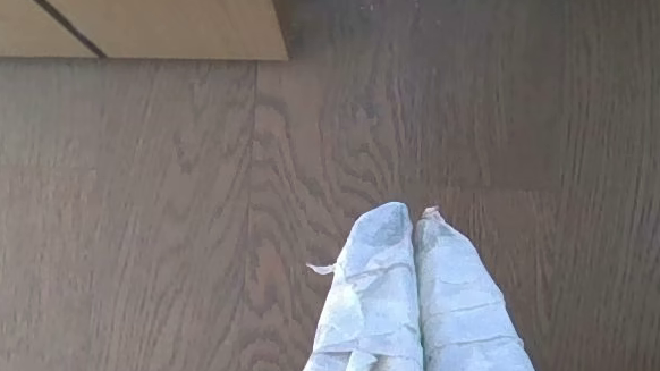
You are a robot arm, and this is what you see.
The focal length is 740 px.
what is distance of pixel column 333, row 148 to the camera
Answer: about 65.6 cm
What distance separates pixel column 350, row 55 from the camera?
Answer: about 66.5 cm
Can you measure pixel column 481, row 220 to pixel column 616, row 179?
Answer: about 12.3 cm
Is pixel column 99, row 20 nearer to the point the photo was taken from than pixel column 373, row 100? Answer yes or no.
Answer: yes
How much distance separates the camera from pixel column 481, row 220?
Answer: about 64.5 cm
